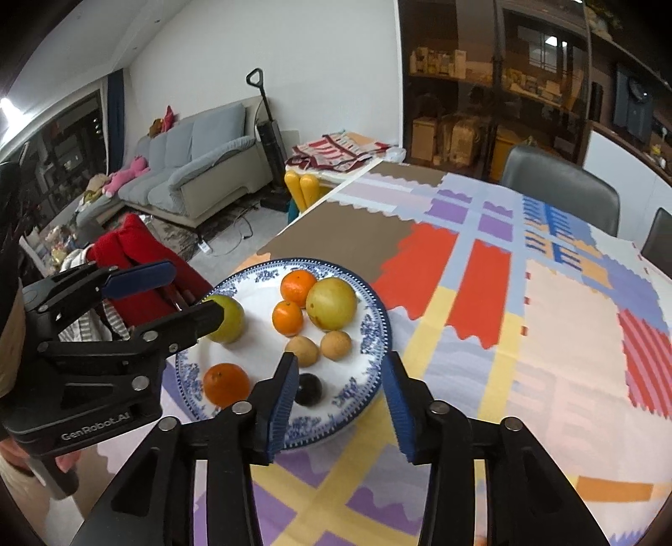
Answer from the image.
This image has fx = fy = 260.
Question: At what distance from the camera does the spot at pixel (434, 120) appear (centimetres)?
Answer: 100.7 centimetres

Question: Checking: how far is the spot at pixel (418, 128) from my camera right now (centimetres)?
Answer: 103.7 centimetres

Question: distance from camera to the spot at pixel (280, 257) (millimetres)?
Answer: 336 millimetres

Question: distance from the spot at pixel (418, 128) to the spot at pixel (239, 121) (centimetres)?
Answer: 141.9 centimetres

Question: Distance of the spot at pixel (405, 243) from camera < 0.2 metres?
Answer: No

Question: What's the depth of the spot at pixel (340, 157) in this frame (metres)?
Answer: 1.218 metres

